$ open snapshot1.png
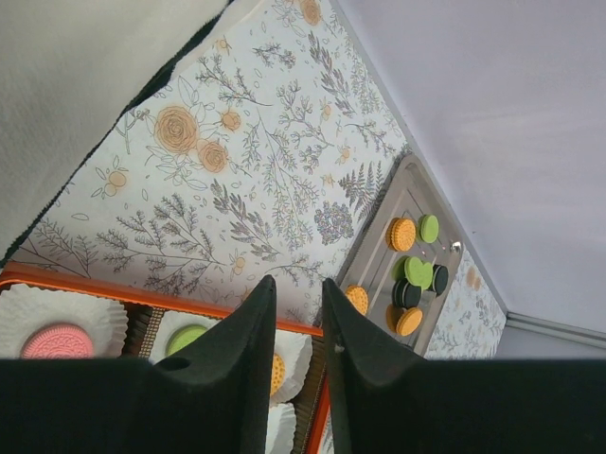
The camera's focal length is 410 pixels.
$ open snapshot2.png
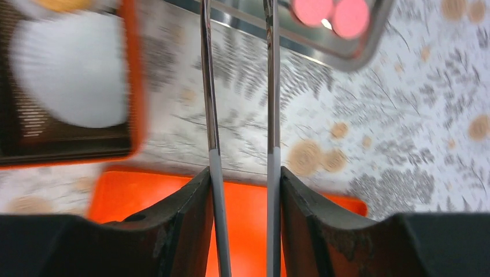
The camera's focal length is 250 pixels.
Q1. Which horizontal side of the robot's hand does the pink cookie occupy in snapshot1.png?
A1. Left.

